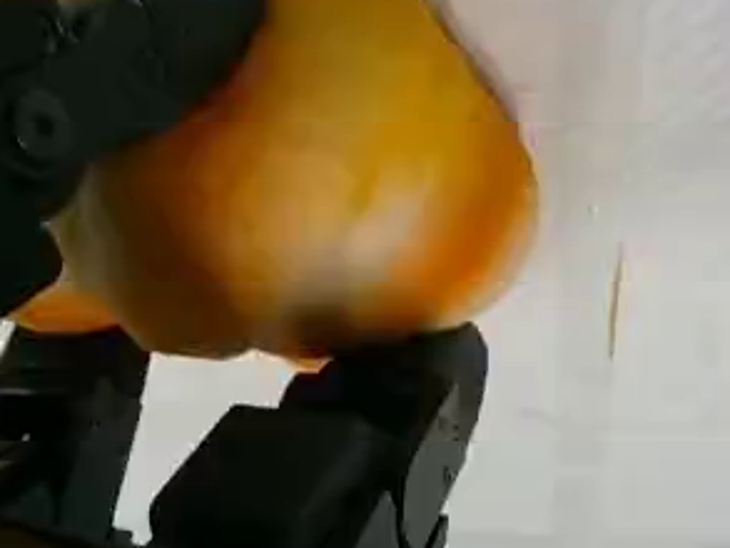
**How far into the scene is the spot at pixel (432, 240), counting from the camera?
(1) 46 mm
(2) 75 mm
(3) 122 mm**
3

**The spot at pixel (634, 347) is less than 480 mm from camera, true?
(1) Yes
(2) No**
1

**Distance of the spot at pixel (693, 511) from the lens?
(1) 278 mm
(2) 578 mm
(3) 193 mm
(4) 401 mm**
1

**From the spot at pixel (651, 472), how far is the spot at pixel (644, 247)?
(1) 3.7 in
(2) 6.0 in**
1

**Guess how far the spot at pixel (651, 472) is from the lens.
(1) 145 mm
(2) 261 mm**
2

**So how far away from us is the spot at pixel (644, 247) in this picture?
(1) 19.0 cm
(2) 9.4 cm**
1

